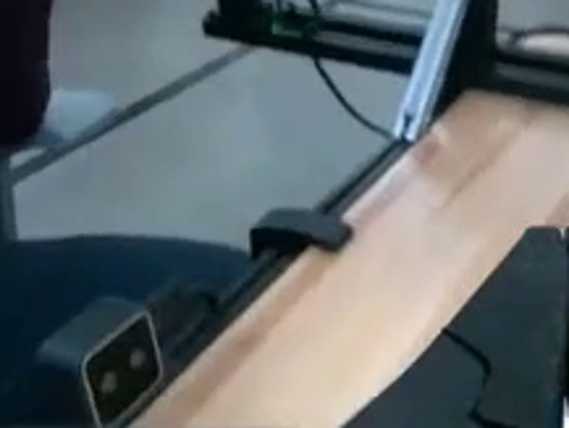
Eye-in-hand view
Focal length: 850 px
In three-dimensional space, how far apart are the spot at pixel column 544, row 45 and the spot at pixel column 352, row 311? 15.9 inches.
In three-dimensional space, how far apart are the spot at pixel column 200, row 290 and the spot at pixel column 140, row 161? 71.7 inches.
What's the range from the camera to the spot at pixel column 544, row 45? 30.3 inches.
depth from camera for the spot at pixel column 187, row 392 17.8 inches.
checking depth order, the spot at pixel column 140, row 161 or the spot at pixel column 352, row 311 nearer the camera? The spot at pixel column 352, row 311.
